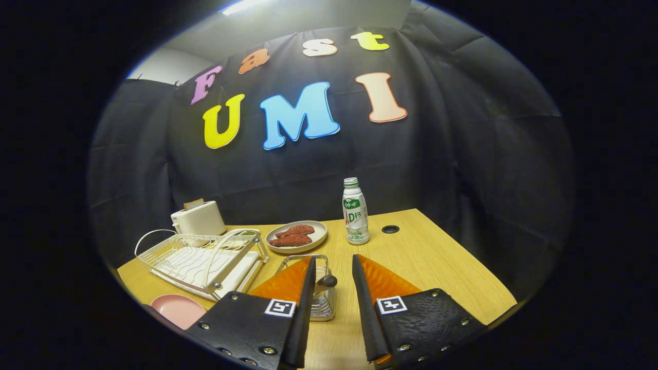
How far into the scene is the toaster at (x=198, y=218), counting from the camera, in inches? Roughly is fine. The toaster at (x=198, y=218) sits about 19 in away.
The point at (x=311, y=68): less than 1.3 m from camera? yes
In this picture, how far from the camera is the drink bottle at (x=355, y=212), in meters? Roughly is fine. Roughly 0.40 m from the viewpoint.
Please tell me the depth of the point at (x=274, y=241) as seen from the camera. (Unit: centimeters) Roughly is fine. 47 cm.
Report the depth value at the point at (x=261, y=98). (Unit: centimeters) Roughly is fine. The camera is 63 cm from the point at (x=261, y=98).
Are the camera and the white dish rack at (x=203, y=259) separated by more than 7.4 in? yes
